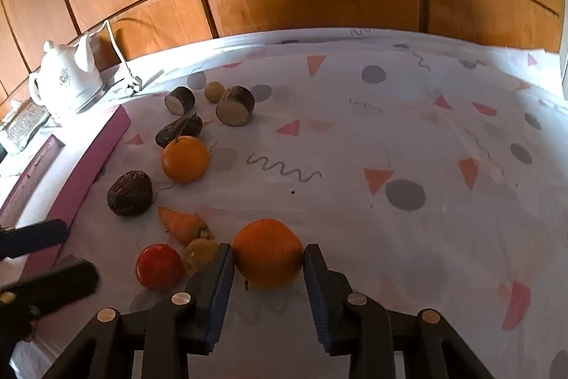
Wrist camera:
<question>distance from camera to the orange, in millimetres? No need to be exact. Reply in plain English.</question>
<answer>Close to 116 mm.</answer>
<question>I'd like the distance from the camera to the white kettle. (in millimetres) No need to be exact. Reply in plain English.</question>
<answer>I'd estimate 363 mm.</answer>
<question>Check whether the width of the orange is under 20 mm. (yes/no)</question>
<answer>no</answer>
